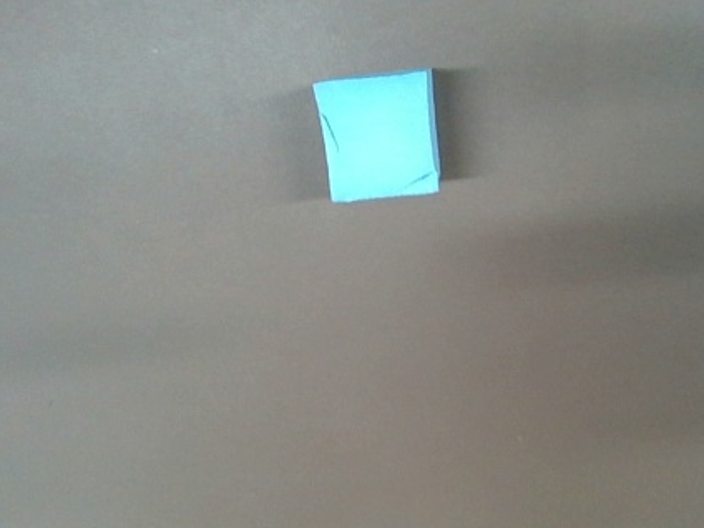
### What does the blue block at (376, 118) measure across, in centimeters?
around 5.8 cm

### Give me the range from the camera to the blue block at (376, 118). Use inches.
around 13.0 in

